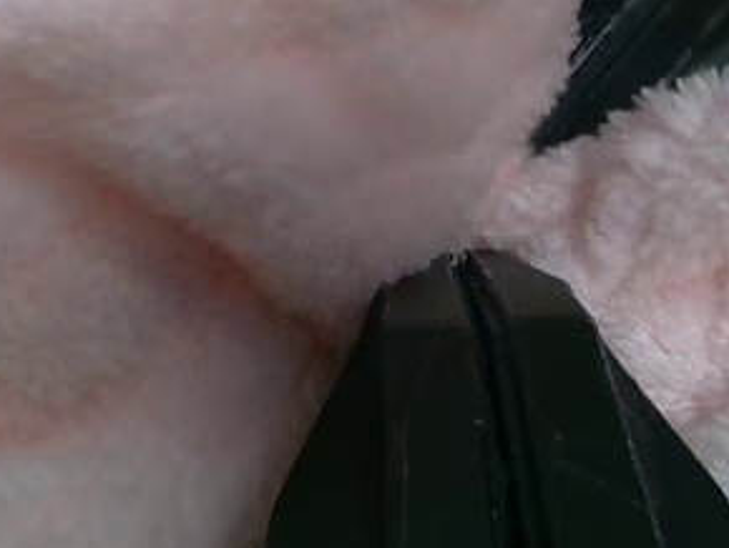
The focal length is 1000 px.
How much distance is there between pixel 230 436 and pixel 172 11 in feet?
0.109

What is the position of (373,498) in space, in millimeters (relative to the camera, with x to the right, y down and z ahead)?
(1, 14, 65)

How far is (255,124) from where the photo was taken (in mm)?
73

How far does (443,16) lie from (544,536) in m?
0.039

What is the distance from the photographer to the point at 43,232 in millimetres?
72

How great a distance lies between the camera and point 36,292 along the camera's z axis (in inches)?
2.83

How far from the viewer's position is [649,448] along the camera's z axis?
0.067 m

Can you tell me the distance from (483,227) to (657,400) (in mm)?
21

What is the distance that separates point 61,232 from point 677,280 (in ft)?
0.166

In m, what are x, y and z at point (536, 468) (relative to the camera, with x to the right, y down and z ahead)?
(0.011, 0.012, 0.065)

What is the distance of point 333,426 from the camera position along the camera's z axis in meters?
0.070

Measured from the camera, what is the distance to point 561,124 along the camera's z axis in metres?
0.090

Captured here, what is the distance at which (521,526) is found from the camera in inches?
2.49

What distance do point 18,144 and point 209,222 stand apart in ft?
0.050

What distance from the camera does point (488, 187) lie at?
8.9 centimetres

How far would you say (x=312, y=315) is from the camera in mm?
85

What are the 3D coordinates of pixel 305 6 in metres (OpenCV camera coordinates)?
(-0.004, -0.019, 0.070)
